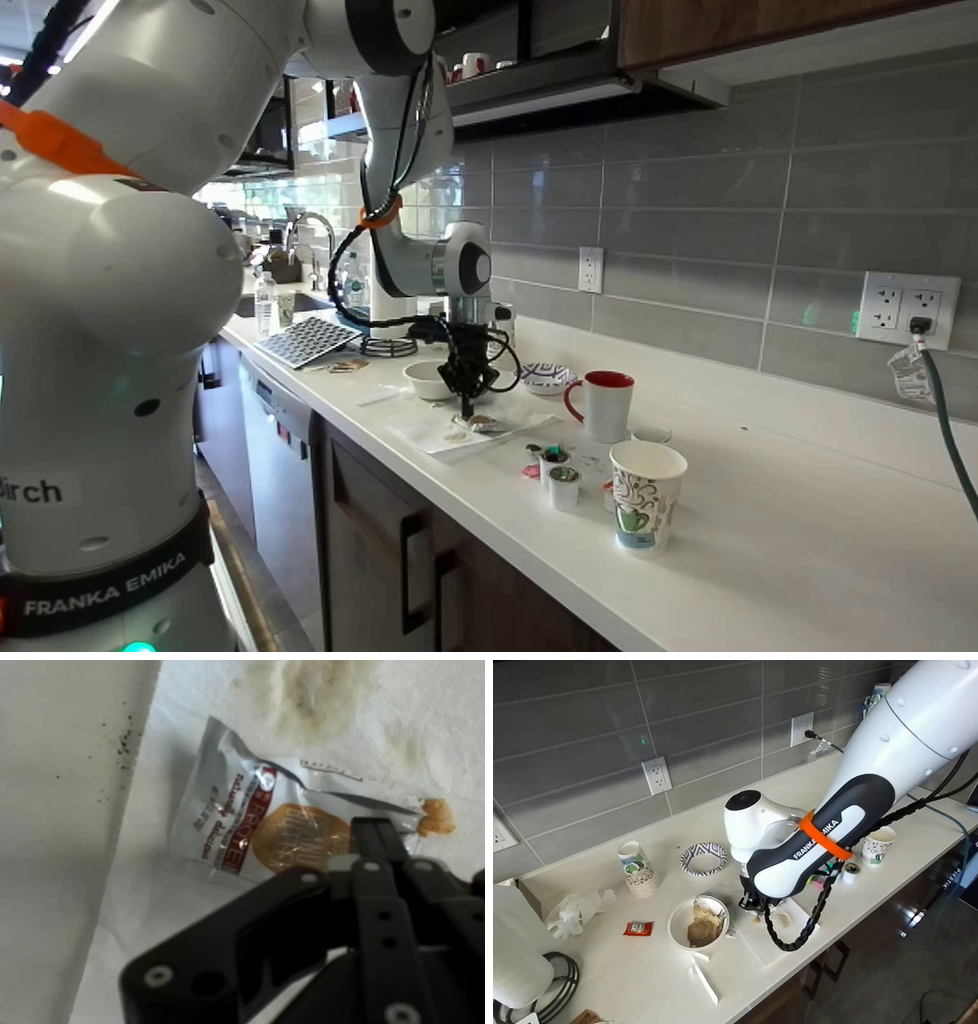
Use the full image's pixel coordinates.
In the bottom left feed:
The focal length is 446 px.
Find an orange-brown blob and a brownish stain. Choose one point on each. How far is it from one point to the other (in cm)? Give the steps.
Orange-brown blob: pixel (437, 816), depth: about 17.8 cm
Brownish stain: pixel (325, 670), depth: about 16.7 cm
Offset across the image: about 7.1 cm
Depth offset = 17.8 - 16.7 = 1.1 cm
Total distance = sqrt(offset across the image^2 + depth offset^2) = sqrt(7.1^2 + 1.1^2) = 7.2 cm
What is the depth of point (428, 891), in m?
0.12
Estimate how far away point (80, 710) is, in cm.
17.7
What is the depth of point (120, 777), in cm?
18.5
